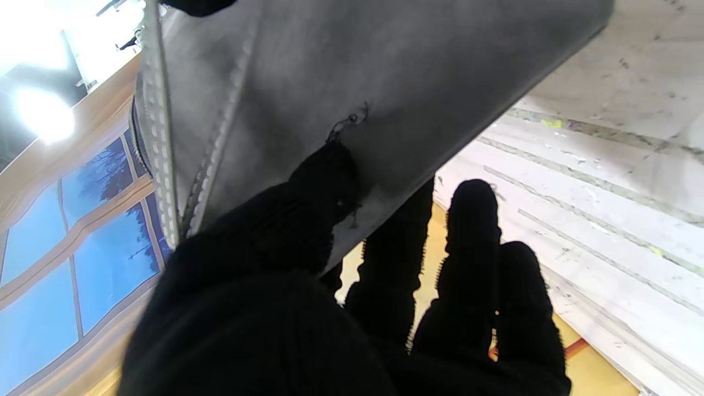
### Can you tell how far the point at (635, 20) is from the camera? Roughly is fine.
0.11 metres

### What's the 3D distance the point at (414, 134) to the point at (653, 32)? Roughly is fine.
0.10 metres

### The point at (65, 90) and the point at (414, 134): which of them is farther from the lens?
the point at (65, 90)

### Which sits further from the lens, the point at (22, 166) or the point at (653, 32)?
the point at (22, 166)

### what depth is the point at (388, 82) at
Roughly is fine.
0.11 metres

### Is the point at (521, 331) out past 0.3 metres from the camera? (yes/no)
no

### Based on this photo, what's the distance between the point at (521, 331) and the point at (635, 20)? Roughly is fine.
0.13 metres

